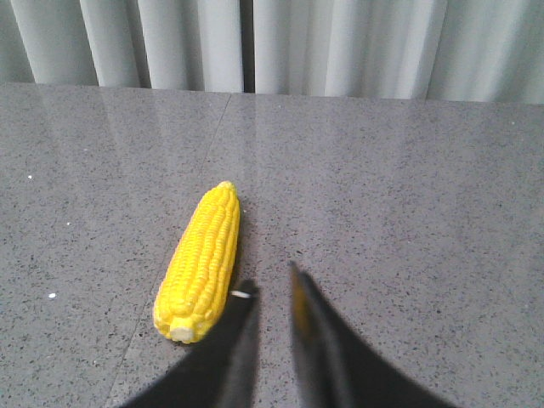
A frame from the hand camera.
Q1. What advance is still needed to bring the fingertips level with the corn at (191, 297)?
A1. Estimated 5.8 in.

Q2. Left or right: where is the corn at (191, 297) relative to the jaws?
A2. Left, I think.

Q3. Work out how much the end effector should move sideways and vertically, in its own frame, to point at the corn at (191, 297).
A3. Shift 2.3 in to the left and 3.8 in down.

